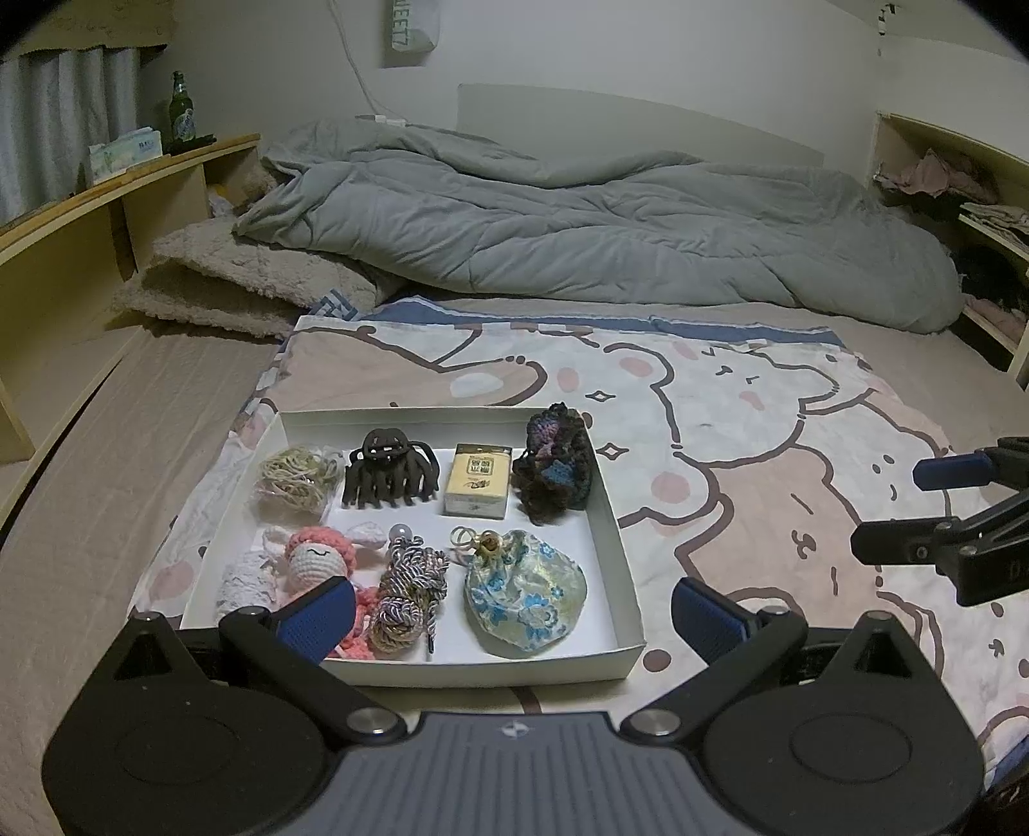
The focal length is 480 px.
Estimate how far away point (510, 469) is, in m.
0.441
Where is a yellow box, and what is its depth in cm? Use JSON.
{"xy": [480, 481], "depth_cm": 42.2}
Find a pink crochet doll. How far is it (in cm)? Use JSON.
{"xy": [318, 560], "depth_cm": 31.8}
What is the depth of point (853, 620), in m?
0.341
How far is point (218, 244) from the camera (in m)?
0.607
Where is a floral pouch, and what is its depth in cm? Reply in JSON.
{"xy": [523, 596], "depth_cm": 32.8}
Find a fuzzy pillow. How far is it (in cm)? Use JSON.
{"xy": [246, 282], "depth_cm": 62.6}
